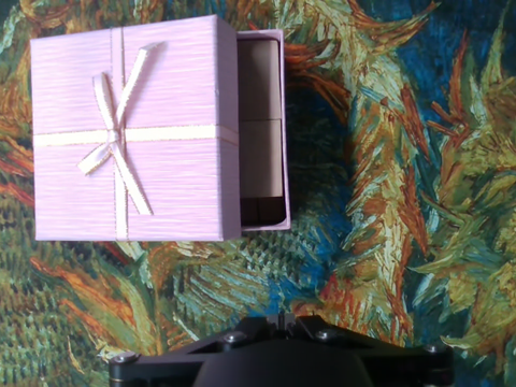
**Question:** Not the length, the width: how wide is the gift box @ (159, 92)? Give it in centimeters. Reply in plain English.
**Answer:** The gift box @ (159, 92) is approximately 18.5 centimeters in width.

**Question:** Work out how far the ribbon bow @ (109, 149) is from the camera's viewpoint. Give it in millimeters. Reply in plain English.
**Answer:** The estimated depth of the ribbon bow @ (109, 149) from the camera is 345 millimeters.

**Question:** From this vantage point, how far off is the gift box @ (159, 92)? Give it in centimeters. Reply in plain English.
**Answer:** Looking through the camera, the gift box @ (159, 92) is about 33.4 centimeters away.

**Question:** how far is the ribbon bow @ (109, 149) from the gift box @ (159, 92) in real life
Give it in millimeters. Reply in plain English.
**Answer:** The actual distance between the gift box @ (159, 92) and the ribbon bow @ (109, 149) is close to 55 millimeters.

